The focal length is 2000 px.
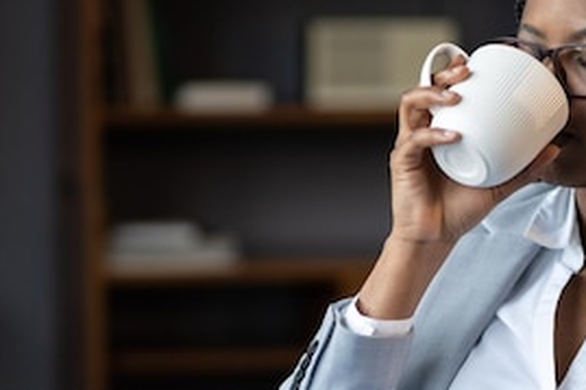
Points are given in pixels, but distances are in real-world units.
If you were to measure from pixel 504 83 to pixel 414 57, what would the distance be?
2253 millimetres

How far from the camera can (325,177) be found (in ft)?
13.7

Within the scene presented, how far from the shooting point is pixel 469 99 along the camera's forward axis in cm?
176

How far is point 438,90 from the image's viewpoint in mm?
1807

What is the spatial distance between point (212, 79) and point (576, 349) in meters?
2.35

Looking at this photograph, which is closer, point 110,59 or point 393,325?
point 393,325

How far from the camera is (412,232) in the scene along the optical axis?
70.7 inches

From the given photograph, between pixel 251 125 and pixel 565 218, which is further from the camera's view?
pixel 251 125

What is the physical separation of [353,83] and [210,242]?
42cm

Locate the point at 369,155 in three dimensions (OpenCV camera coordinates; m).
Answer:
(0.16, -0.08, 4.19)

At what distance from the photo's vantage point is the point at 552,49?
1761 mm

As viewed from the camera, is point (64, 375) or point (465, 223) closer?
point (465, 223)

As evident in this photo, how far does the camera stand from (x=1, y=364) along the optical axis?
4.14 metres

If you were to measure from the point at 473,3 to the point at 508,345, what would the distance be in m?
2.37

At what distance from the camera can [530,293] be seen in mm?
1861

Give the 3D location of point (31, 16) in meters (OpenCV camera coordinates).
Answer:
(-0.53, -0.36, 4.08)

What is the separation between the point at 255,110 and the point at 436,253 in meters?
2.10

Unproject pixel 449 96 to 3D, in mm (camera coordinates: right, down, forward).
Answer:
(139, -87, 1782)

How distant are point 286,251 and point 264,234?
0.21ft

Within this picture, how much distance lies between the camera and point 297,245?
4168mm

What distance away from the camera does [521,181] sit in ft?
5.91
